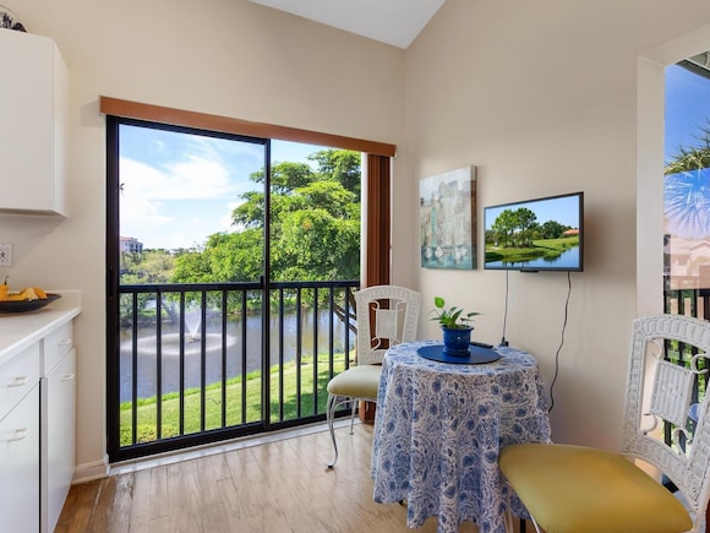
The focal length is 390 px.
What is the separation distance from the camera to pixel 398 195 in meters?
3.18

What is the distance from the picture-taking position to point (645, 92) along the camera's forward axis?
1.67m

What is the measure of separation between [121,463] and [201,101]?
7.49 feet

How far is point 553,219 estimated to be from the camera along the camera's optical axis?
1.87m

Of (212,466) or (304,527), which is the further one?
(212,466)

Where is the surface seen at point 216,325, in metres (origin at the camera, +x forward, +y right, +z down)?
(2.82, -1.00, 0.42)

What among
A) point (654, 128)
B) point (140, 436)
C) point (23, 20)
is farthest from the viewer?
point (140, 436)

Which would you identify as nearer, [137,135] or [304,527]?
[304,527]

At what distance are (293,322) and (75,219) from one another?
161 cm

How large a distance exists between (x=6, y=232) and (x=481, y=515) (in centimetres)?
266

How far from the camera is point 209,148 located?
8.73 feet

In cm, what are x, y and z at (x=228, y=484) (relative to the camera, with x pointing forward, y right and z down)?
(217, -70, 120)

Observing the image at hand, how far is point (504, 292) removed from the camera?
2332mm

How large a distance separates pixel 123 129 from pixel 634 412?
2.99 meters

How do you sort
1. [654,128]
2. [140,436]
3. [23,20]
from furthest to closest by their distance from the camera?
[140,436] > [23,20] > [654,128]

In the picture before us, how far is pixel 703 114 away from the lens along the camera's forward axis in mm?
2343

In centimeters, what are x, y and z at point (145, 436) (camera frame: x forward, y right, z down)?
(262, -139, 113)

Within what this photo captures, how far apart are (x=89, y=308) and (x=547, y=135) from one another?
273cm

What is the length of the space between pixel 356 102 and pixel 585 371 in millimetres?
2418

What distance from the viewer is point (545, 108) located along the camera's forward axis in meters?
2.06

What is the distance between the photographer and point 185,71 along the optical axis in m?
2.45

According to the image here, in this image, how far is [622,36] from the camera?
171 centimetres
